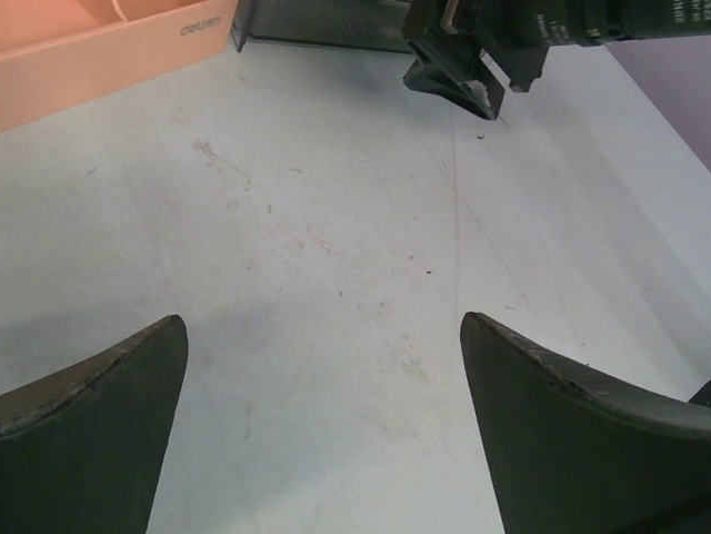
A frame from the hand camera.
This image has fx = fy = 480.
Give me the range from the camera to the spot at (121, 404). Measure in m.
0.100m

Checking: how far is the spot at (127, 260) from my camera right now in m?
0.216m

What's the distance to the spot at (174, 115) from the camera position in m?
0.270m

How do the spot at (161, 151) and the spot at (73, 221) compare, which is closer to the camera?
the spot at (73, 221)

Which is at a greater distance from the camera, the spot at (681, 105) or the spot at (51, 43)?
the spot at (681, 105)

